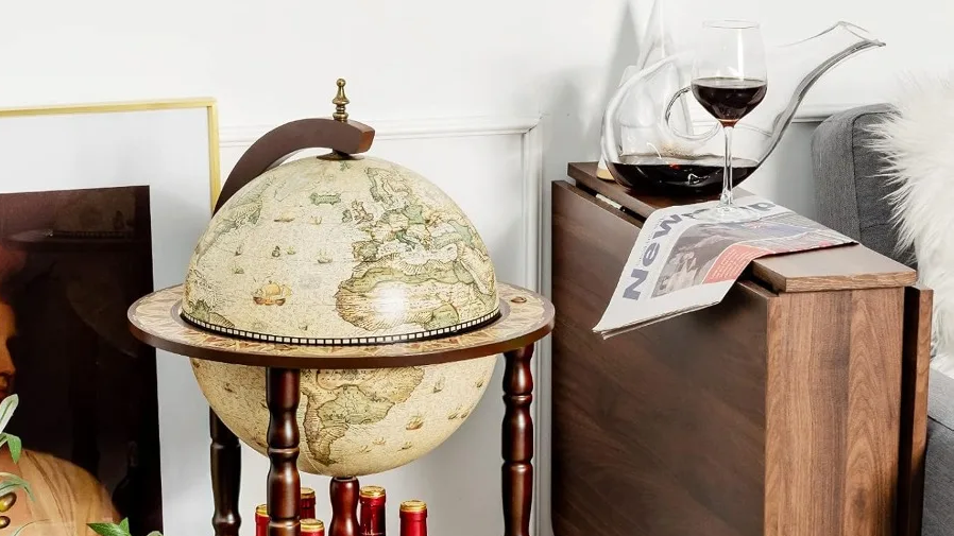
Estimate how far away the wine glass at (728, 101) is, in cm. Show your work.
Edges: (728, 21), (728, 216)
Real size ≈ 24.8 cm
Size in the image = 216 - 21 = 195 px
Focal length ≈ 2950 px
Depth = focal length · real size / size in the image = 2950 · 24.8 / 195 = 375.2 cm
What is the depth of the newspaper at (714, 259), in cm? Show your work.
Edges: (602, 316), (855, 242)
Real size ≈ 32.9 cm
Size in the image = √((855 - 602)² + (316 - 242)²) = 264 px
Depth = focal length · real size / size in the image = 2950 · 32.9 / 264 = 367.6 cm
